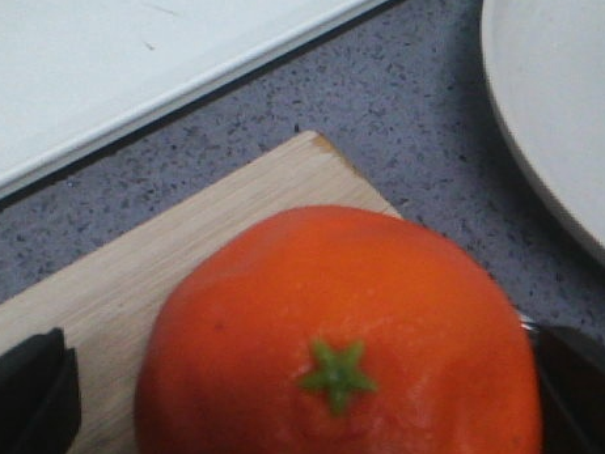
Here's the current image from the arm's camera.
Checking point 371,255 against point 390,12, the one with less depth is point 371,255.
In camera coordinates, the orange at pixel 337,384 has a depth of 8.9 cm.
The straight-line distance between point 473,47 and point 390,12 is 3.1 cm.
